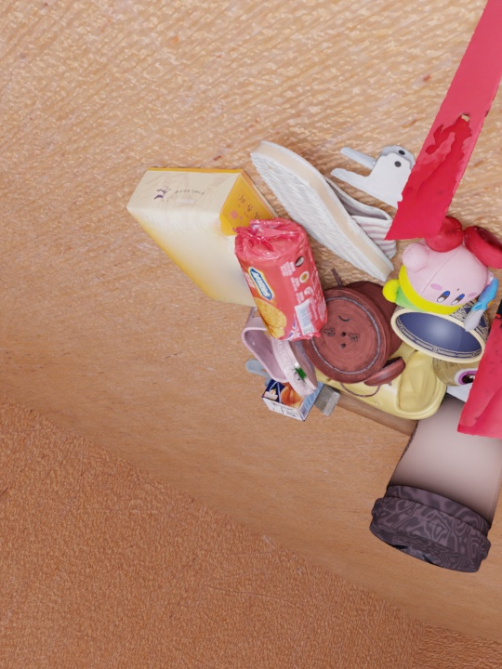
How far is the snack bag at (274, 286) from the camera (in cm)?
92.7
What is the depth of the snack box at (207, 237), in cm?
100.9
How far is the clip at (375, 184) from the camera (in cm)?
80.1
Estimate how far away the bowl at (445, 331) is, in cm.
96.9
